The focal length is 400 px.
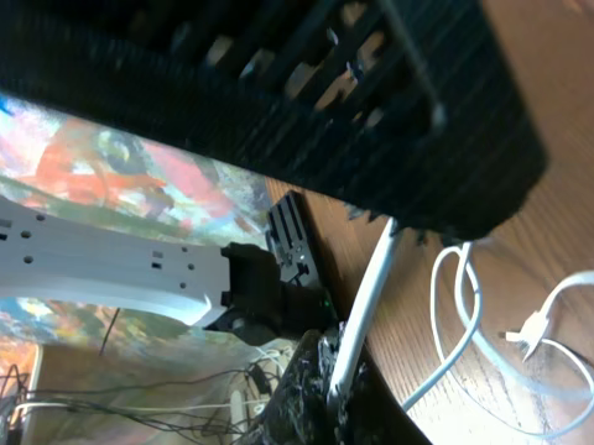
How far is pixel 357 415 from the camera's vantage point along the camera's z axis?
0.204 feet

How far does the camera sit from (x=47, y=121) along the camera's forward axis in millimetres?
833

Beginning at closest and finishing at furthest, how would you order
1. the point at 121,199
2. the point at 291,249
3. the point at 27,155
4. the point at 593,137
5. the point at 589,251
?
1. the point at 589,251
2. the point at 593,137
3. the point at 291,249
4. the point at 27,155
5. the point at 121,199

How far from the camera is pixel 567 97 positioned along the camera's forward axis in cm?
36.0

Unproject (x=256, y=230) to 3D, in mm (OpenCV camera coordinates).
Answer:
(-118, 24, 1212)

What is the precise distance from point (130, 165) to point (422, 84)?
3.274ft

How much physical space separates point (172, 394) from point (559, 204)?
5.174ft

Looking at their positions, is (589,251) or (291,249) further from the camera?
(291,249)

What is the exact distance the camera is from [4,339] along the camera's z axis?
4.227 ft

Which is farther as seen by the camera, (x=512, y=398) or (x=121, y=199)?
(x=121, y=199)

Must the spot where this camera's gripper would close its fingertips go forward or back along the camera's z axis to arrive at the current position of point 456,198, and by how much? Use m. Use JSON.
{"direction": "back", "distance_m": 0.048}

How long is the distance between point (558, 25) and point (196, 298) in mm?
444

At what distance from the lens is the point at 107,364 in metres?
1.472

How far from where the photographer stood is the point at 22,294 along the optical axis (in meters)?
0.294

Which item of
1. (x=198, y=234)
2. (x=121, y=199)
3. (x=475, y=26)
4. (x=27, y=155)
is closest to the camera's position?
(x=475, y=26)

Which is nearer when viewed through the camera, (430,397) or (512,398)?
(512,398)

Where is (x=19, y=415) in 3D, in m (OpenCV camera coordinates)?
(-0.831, 0.581, 1.248)

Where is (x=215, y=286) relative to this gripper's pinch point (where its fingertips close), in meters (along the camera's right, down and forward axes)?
(-0.078, 0.023, 0.274)

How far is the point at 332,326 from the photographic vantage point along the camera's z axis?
0.450 metres

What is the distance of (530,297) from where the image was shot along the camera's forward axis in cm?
33.1

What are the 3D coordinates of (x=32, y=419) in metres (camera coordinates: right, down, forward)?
(-0.783, 0.587, 1.234)

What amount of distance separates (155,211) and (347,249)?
71.8cm

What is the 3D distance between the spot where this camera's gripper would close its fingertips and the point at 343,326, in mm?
367

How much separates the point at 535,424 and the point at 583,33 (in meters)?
0.359

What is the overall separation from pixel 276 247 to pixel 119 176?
0.572 m

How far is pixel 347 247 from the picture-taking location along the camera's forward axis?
19.98 inches

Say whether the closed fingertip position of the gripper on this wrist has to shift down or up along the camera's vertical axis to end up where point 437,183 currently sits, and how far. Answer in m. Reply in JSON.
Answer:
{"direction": "up", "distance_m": 0.039}
